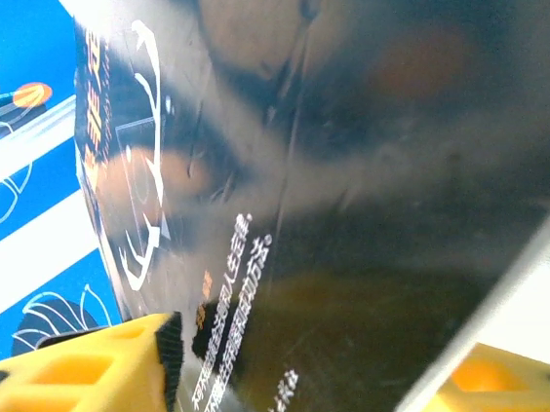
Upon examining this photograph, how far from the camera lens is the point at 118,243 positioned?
0.499ft

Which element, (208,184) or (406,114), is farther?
(208,184)

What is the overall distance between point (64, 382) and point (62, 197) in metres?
0.712

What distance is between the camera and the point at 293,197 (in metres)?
0.060

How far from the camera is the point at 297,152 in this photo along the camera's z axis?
0.058 metres

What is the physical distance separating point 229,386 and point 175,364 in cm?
1.6

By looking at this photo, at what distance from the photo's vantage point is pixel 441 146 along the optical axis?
0.039 meters

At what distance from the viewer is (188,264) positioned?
0.312 ft

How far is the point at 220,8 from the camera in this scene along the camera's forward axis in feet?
0.238

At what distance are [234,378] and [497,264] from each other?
0.198ft

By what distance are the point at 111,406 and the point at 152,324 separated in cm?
2.6

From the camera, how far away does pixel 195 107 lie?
0.280 ft

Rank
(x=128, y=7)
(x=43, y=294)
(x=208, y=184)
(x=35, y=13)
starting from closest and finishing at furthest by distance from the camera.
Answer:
(x=208, y=184) → (x=128, y=7) → (x=35, y=13) → (x=43, y=294)

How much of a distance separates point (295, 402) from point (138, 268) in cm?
8.6

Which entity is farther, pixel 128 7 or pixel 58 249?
pixel 58 249

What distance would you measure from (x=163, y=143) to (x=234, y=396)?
6.5cm

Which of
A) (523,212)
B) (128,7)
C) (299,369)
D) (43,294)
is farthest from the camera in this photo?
(43,294)

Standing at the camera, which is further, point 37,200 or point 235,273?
point 37,200

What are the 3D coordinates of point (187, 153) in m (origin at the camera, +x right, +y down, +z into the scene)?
(-0.021, -0.013, 0.091)

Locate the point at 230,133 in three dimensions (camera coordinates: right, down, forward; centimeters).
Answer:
(-0.9, -1.4, 7.4)

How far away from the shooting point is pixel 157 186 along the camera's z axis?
0.361 feet

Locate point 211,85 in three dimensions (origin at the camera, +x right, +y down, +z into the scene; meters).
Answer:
(-0.013, -0.025, 0.078)

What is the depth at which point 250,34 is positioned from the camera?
65mm
